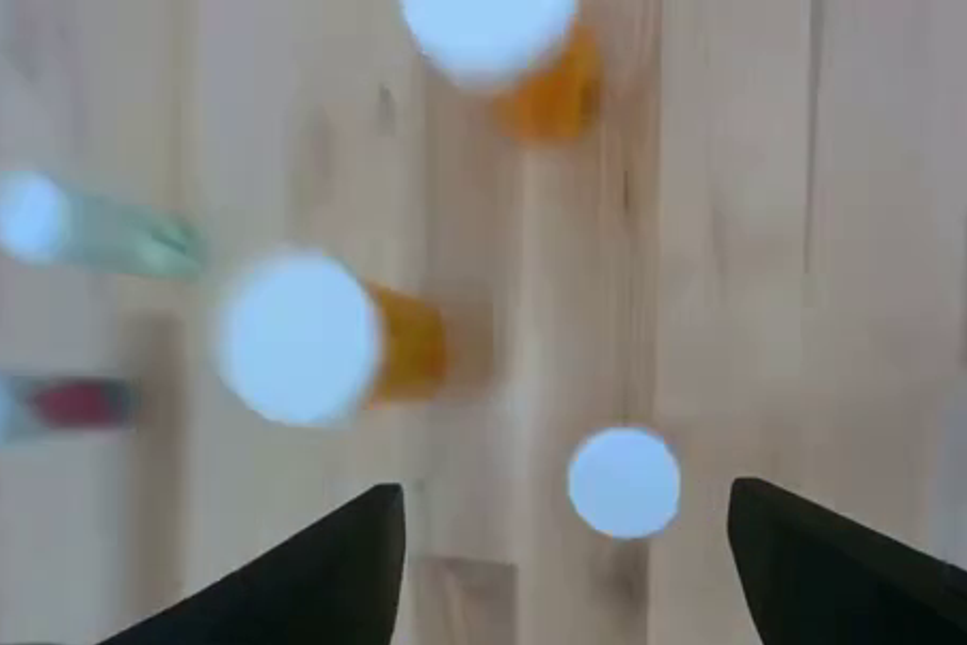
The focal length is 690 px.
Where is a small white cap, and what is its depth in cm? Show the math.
Position in the image: (624, 481)
Endpoints: (568, 483), (679, 483)
Size in the image = 679 − 568 = 111 px
True size ≈ 2.6 cm
Distance from the camera = focal length × true size ÷ size in the image = 690 × 2.6 ÷ 111 = 16.2 cm
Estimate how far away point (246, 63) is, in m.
0.255
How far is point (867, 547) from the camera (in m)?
0.077
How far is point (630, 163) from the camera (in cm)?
22.1
